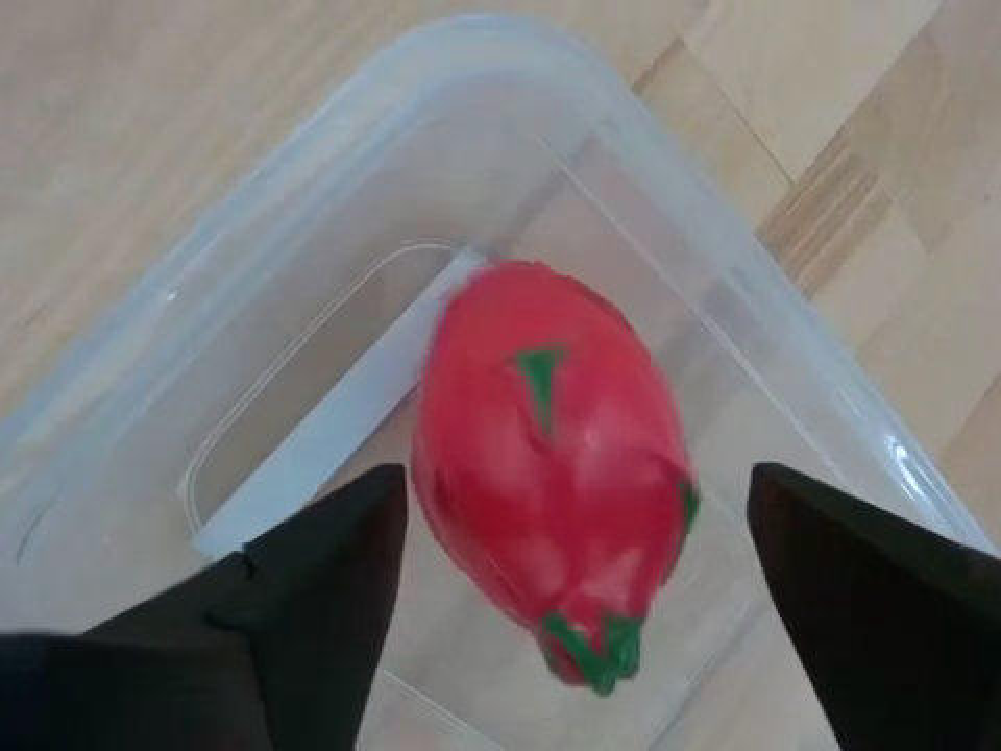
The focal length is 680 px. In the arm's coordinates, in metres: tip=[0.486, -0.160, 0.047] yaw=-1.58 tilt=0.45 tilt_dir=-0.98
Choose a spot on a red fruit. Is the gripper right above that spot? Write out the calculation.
Red fruit: pixel (551, 478)
Going straight down, the gripper lands at: (585, 499)
Offset right in the image ~ -0.011 m
Offset up in the image ~ 0.007 m
Image right, in the arm's axes = (cos(yaw), sin(yaw)) = (cos(-1.58), sin(-1.58)) = (-0.009, -1.000)
Image up, in the arm's axes = (-sin(yaw), cos(yaw)) = (1.000, -0.009)
Move = offset right * image right + offset up * image up = -0.011 * (-0.009, -1.000) + 0.007 * (1.000, -0.009) = (0.007, 0.011) m
New position = tip + move = (0.486, -0.160) + (0.007, 0.011) = (0.493, -0.149) m
Length of the move = sqrt(0.007**2 + 0.011**2) = 0.013 m
Lined up (within 0.02 m)? 0.013 < 0.02, so yes
